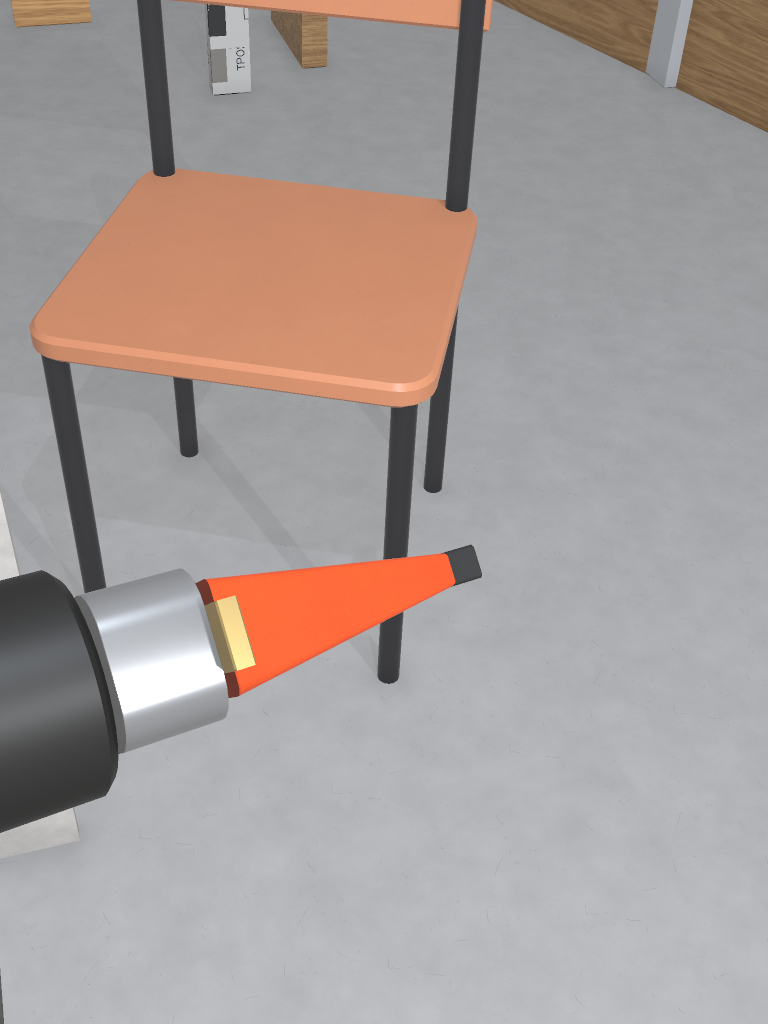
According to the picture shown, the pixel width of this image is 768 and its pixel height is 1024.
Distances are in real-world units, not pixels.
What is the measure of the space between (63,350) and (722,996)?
948 mm

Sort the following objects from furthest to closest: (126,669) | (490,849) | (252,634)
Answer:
(490,849) > (252,634) > (126,669)

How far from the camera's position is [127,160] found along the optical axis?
2586 millimetres

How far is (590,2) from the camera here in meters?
3.141

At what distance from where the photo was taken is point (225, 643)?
0.974 ft

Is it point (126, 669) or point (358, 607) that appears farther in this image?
point (358, 607)

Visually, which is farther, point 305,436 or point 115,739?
point 305,436

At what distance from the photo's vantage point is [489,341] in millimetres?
2105

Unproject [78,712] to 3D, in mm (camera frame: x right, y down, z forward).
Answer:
(-74, 49, 290)

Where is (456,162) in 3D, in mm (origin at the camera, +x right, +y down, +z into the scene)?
(88, -423, 1444)

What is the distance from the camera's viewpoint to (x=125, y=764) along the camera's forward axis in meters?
1.400

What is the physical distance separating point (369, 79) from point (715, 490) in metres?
1.648

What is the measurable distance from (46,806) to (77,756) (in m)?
0.017

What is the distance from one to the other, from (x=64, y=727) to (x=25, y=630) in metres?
0.025

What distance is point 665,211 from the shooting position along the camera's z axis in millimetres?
2501

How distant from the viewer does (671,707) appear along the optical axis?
1496mm

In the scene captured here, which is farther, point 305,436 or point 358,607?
point 305,436

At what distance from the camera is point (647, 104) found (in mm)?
2921

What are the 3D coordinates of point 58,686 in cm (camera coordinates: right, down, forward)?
(-7.9, 4.2, 28.8)

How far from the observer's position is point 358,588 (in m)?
0.342

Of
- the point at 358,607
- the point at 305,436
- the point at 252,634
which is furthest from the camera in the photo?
the point at 305,436

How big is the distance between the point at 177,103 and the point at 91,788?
275.5 centimetres
